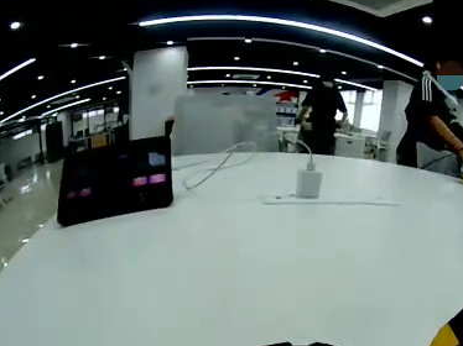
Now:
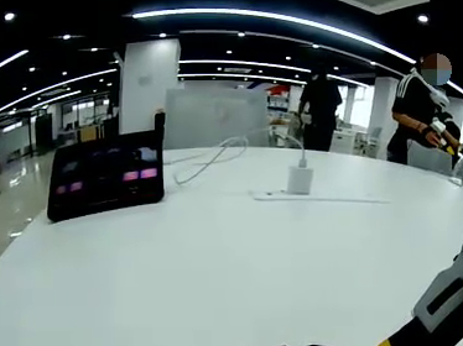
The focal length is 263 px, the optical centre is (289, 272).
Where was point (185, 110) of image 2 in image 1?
[194, 117]
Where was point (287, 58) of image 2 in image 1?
[295, 64]
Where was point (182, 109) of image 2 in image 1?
[192, 116]
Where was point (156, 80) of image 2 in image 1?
[165, 88]
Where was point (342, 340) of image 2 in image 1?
[353, 338]
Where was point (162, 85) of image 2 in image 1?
[172, 93]
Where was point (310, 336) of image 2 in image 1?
[318, 338]
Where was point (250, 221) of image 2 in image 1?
[260, 225]
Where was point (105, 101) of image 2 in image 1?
[115, 109]
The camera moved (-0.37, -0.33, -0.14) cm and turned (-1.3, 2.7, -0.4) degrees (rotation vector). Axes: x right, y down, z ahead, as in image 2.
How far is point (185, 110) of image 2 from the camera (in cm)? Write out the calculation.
Same point in image 1: (194, 117)
Lens distortion: too large to triangulate
Estimated depth ≈ 86.4 cm
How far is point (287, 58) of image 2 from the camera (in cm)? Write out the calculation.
Same point in image 1: (295, 64)
Lens distortion: too large to triangulate
Estimated depth ≈ 447.0 cm
